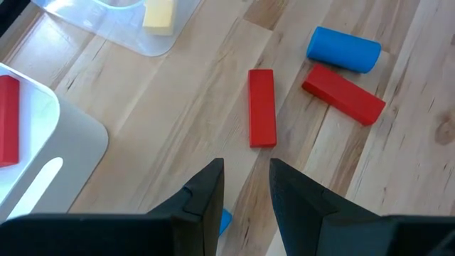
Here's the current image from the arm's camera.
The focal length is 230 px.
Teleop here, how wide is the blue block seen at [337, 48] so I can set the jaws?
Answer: 30 millimeters
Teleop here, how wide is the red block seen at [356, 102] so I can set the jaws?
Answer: 28 millimeters
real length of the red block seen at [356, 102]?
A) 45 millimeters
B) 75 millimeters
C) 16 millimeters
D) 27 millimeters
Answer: B
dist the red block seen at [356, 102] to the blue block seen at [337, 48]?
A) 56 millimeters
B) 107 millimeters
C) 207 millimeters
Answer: A
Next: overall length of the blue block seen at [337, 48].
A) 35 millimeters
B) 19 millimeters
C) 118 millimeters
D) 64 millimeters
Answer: D
